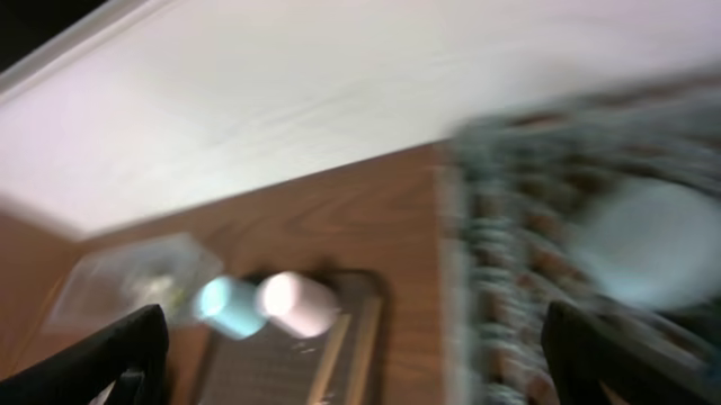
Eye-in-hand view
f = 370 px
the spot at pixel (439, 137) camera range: 23.1 inches
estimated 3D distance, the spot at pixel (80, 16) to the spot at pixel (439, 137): 21.2 inches
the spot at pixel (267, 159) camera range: 26.3 inches
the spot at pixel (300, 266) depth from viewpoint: 23.2 inches
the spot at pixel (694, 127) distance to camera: 16.0 inches
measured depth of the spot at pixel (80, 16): 19.3 inches
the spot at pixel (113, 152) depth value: 26.9 inches
